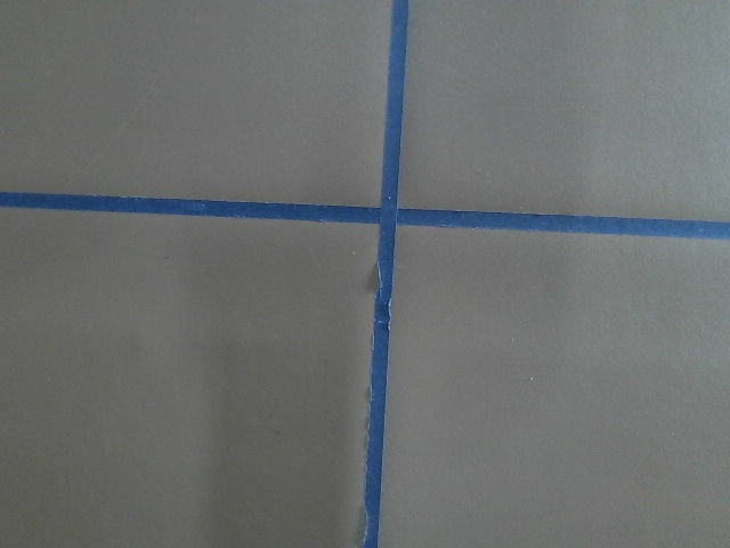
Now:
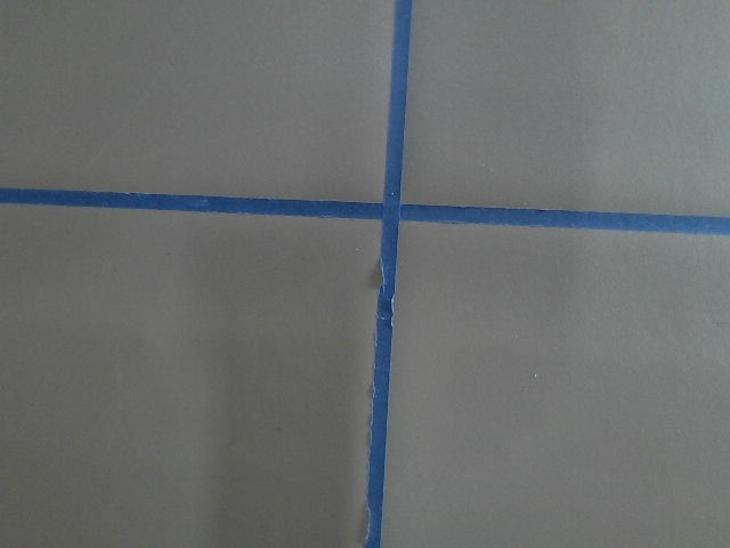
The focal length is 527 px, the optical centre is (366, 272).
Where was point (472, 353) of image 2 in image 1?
[469, 356]
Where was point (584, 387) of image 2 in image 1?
[579, 390]
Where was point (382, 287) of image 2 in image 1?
[379, 290]
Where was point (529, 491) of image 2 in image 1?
[525, 493]
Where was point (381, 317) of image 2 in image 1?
[378, 321]
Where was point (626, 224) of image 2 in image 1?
[621, 228]
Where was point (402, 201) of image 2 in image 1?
[398, 205]
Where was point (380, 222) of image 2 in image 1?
[377, 226]
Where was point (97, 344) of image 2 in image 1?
[95, 347]
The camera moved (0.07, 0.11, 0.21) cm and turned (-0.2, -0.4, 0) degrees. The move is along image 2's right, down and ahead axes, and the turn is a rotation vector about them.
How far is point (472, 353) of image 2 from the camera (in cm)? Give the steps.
Same point in image 1: (469, 356)
Lens distortion: small
Corrected for the turn = (469, 356) rotated by (0.2, 0.4, 0) degrees = (473, 354)
Shift in x = 473 - 472 = 1 px, too small to triangulate
Depth: about 32.2 cm
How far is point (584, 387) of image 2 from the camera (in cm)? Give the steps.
Same point in image 1: (579, 390)
Lens distortion: small
Corrected for the turn = (579, 390) rotated by (0.2, 0.4, 0) degrees = (583, 388)
Shift in x = 583 - 584 = -1 px, too small to triangulate
Depth: about 31.7 cm
